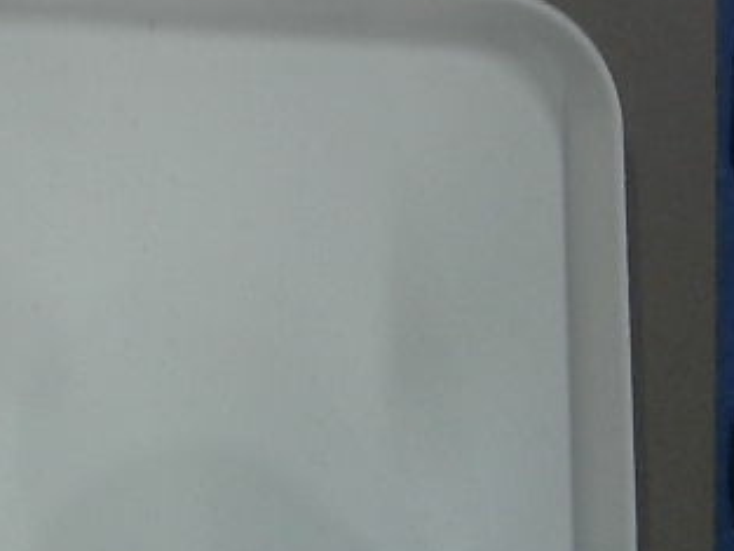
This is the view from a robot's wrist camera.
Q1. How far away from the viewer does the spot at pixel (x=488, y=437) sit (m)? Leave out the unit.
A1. 0.273

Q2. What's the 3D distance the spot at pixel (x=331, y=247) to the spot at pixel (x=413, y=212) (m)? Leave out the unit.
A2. 0.022

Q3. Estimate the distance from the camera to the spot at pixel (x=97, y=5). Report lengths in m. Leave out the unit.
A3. 0.247

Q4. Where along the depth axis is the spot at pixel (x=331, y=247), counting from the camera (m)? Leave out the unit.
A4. 0.262

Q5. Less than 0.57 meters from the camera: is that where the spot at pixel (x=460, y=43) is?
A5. yep

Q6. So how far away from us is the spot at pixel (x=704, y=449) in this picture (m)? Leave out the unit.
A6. 0.295

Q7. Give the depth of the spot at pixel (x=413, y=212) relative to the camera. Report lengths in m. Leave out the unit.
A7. 0.267

